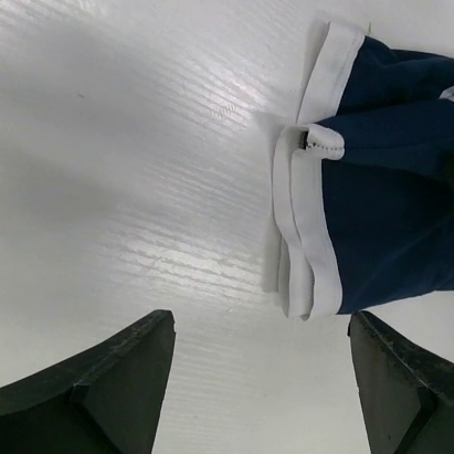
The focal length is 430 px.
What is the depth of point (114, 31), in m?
0.158
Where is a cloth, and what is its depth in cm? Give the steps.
Pixel: (371, 223)
Endpoints: (338, 313), (440, 56)
Span in pixels = √((440 - 338)² + (313 - 56)²) = 277 px
Actual span ≈ 13.8 cm
Depth = focal length · actual span / span in pixels = 430 · 13.8 / 277 = 21.4 cm
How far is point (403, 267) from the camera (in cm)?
24.9
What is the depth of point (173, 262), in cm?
20.7
